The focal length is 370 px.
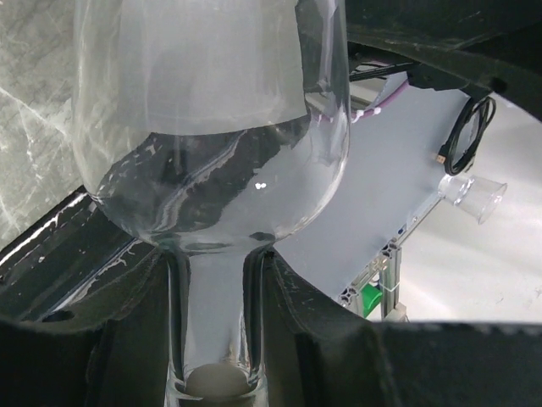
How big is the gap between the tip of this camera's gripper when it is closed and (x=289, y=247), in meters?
0.324

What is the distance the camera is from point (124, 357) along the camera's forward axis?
6.6 cm

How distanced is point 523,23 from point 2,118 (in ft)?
0.796

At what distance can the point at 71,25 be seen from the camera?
0.630 feet

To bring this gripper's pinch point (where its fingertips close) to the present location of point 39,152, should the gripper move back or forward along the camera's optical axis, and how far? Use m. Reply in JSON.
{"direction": "forward", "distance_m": 0.062}

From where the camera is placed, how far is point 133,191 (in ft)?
0.363

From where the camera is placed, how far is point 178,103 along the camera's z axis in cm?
10.5

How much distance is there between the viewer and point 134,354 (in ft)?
0.239

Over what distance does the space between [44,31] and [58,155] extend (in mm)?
72

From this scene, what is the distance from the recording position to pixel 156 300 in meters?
0.092

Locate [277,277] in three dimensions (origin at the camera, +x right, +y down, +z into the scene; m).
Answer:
(0.002, 0.021, 0.103)

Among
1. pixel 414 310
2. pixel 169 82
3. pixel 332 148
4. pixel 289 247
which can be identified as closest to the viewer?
pixel 169 82

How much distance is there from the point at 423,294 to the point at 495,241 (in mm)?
907

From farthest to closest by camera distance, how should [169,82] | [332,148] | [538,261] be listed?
1. [538,261]
2. [332,148]
3. [169,82]

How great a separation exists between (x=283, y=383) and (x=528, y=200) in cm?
127.7

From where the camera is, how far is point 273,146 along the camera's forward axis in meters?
0.114

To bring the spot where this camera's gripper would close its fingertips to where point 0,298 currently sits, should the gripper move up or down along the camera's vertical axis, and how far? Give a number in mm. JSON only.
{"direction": "down", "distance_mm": 47}

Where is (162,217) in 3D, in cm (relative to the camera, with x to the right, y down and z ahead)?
(-3.4, 0.4, 11.1)

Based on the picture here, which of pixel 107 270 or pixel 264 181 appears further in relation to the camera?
pixel 107 270

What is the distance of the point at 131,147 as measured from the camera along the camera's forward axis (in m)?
0.109

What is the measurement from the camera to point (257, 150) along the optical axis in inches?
4.39

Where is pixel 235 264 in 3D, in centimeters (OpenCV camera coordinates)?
(-1.3, 2.1, 12.7)

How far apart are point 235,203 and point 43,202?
0.178m

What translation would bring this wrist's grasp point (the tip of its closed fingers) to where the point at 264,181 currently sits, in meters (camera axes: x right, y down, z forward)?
(0.018, -0.025, -0.033)

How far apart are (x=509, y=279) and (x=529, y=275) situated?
0.127m

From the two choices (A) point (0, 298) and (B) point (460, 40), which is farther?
(A) point (0, 298)
